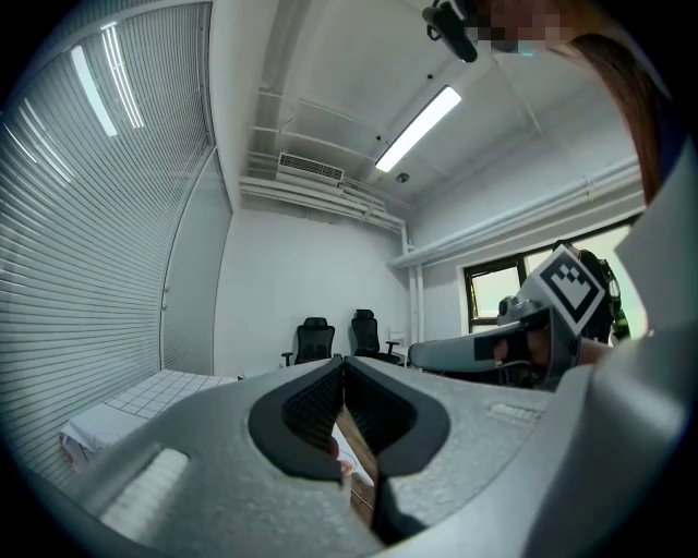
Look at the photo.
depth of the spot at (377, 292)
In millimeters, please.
2872 millimeters

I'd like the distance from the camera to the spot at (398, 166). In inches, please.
91.1 inches

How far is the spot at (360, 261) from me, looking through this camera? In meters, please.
2.849 meters

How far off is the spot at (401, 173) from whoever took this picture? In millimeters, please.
2068 millimeters

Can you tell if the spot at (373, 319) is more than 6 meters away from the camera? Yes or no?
no

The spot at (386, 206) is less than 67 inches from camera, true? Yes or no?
no

